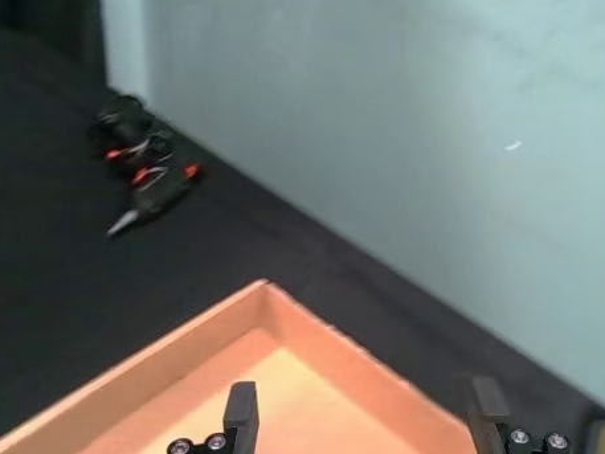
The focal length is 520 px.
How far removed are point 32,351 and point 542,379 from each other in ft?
1.126

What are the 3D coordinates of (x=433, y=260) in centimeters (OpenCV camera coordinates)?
(19.0, 4.8, 75.0)

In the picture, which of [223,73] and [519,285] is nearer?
[519,285]

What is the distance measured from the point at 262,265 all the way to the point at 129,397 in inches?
6.24

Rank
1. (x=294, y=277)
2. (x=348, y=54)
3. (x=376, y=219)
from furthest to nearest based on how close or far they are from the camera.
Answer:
(x=376, y=219), (x=348, y=54), (x=294, y=277)

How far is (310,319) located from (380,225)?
1.574ft

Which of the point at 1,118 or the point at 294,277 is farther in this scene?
the point at 1,118

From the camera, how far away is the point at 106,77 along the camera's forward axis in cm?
95.6

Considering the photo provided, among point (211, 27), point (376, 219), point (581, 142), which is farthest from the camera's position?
point (211, 27)

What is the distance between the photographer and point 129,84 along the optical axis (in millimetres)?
1049

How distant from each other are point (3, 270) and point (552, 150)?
550 mm

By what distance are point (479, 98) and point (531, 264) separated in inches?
8.59

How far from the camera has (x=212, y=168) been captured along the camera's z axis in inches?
20.33

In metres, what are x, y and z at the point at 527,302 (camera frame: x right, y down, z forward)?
(0.296, 0.099, 0.673)

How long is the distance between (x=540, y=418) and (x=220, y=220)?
291mm

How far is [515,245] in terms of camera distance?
654mm

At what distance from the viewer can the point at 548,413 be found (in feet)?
1.152

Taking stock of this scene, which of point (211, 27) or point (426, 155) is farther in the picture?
point (211, 27)

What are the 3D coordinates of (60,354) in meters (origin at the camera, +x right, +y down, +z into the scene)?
(-0.147, 0.077, 0.322)

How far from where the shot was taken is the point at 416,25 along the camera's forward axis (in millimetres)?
638

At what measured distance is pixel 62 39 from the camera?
0.860m

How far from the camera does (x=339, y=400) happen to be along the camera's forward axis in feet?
1.078

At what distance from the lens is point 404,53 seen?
2.169ft
